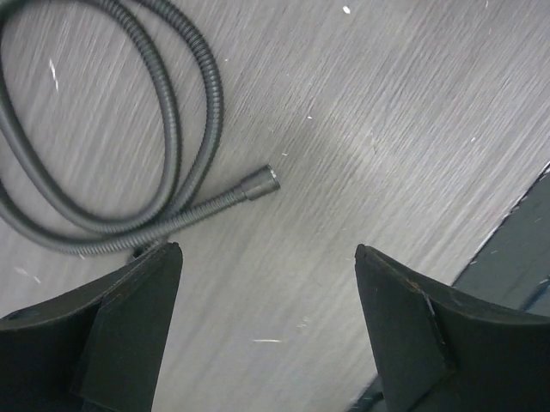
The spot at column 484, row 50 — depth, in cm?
23.8 cm
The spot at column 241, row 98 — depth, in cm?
26.3 cm
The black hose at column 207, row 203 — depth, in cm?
26.3 cm
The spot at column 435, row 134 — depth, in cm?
25.3 cm
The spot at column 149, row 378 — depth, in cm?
10.9 cm
